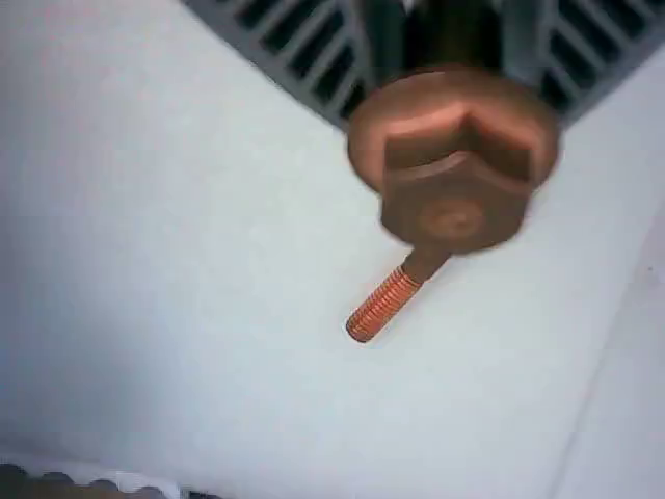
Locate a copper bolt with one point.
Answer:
(453, 165)

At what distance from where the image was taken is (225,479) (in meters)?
0.263
